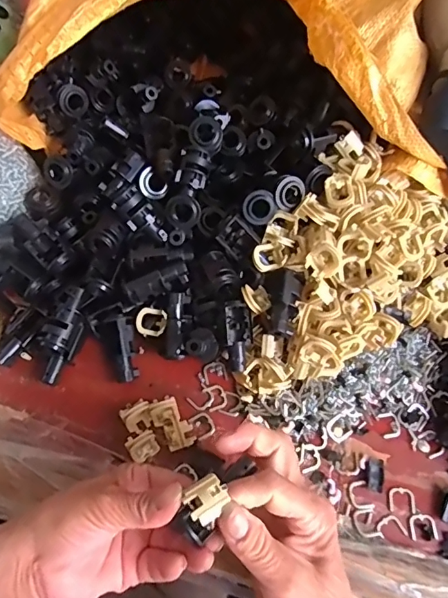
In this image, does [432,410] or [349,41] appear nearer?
[349,41]

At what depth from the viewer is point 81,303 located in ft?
1.223

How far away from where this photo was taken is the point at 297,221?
0.368 m

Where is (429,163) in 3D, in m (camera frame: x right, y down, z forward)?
(0.168, -0.110, 0.373)

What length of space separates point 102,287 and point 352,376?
21.2 cm

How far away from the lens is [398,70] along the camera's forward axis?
0.364m

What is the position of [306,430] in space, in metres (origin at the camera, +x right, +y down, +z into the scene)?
(0.065, 0.103, 0.357)

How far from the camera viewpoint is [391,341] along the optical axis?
35.9 cm

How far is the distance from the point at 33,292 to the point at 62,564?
0.661 ft

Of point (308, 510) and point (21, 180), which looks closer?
point (308, 510)

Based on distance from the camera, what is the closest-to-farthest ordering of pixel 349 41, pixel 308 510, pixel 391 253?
pixel 308 510
pixel 349 41
pixel 391 253

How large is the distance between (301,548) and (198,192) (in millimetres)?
266

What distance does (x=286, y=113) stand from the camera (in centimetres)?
41.3

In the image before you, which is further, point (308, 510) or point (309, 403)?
point (309, 403)

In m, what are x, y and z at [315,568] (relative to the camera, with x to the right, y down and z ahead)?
(0.049, 0.144, 0.244)

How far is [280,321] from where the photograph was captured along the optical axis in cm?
34.4

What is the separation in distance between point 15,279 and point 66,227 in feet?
0.213

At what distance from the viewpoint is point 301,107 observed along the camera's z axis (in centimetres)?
41.0

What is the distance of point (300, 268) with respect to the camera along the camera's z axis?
36.2 centimetres

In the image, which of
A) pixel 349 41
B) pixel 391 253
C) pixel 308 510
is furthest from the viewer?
pixel 391 253

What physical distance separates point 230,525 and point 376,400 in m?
0.181

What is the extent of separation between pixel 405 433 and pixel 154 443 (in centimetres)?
19.8

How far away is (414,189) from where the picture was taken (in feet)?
1.274
